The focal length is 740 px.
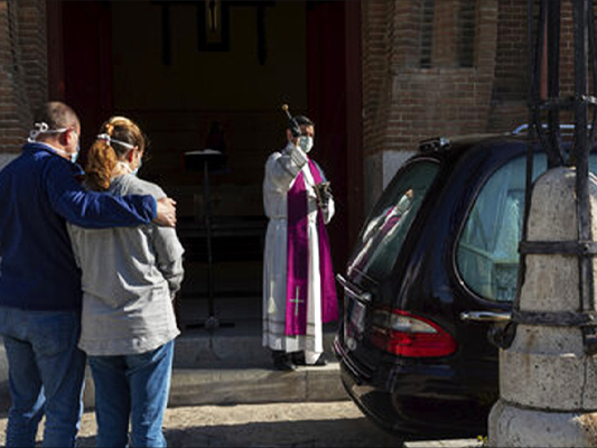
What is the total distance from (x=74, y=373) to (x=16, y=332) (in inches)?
13.4

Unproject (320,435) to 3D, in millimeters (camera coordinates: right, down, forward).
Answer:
(156, 1472, 5166)

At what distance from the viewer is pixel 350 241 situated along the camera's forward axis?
8380 millimetres

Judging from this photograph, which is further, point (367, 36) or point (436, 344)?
point (367, 36)

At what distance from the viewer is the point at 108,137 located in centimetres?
352

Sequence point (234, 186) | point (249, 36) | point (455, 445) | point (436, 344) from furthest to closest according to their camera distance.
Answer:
point (249, 36)
point (234, 186)
point (436, 344)
point (455, 445)

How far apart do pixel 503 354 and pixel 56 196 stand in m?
2.17

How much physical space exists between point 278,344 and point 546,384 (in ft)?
12.7

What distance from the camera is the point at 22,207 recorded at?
3.61 meters

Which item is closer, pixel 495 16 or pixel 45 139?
pixel 45 139

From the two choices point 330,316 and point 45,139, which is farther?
point 330,316

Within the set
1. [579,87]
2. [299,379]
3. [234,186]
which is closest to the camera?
[579,87]

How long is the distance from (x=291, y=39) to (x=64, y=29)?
11.0 meters

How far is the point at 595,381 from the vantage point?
224cm

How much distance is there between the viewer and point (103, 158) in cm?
348

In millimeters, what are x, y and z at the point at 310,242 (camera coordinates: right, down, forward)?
(103, 154, 6163)

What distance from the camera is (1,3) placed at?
7083 millimetres

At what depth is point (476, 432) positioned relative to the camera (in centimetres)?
373

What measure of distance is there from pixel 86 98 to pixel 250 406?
531 cm

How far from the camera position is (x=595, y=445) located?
2208mm

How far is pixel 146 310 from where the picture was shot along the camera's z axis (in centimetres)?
341

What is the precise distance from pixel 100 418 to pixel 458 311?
183cm

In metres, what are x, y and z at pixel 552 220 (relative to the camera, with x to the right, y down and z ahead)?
(0.80, -0.01, 2.32)
